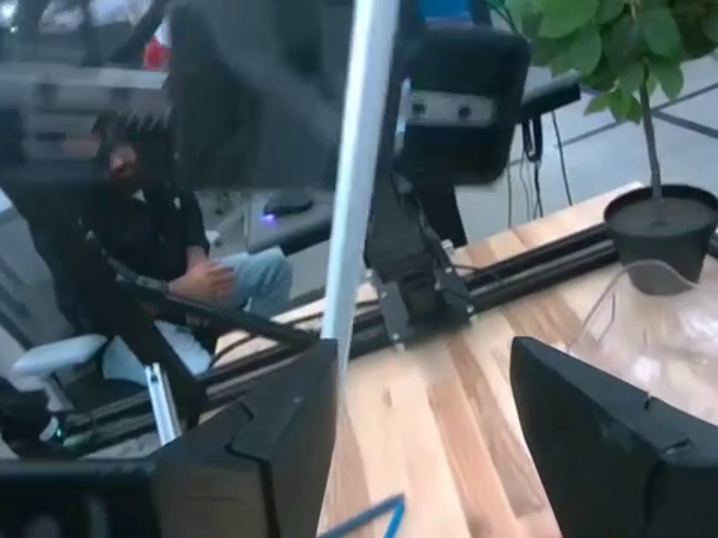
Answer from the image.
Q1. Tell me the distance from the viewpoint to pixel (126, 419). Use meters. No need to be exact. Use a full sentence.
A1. Seen from the camera, pixel (126, 419) lies at a depth of 0.74 m.

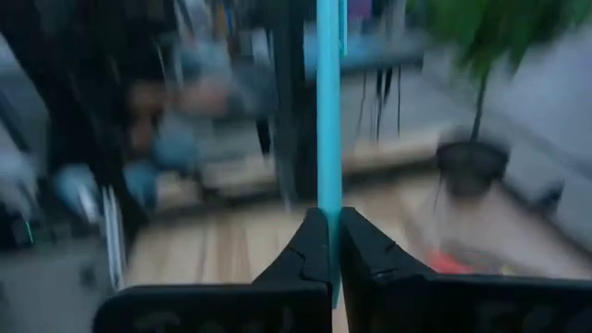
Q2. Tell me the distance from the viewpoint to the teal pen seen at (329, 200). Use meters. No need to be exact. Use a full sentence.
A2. Seen from the camera, the teal pen seen at (329, 200) lies at a depth of 0.10 m.

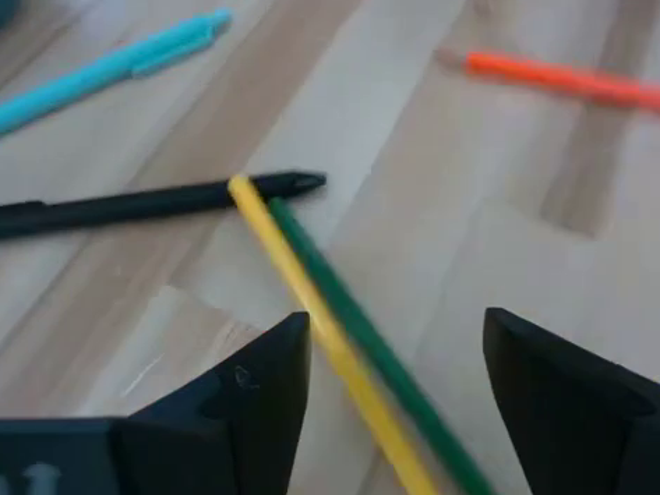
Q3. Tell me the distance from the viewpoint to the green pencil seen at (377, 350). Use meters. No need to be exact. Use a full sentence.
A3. Seen from the camera, the green pencil seen at (377, 350) lies at a depth of 0.14 m.

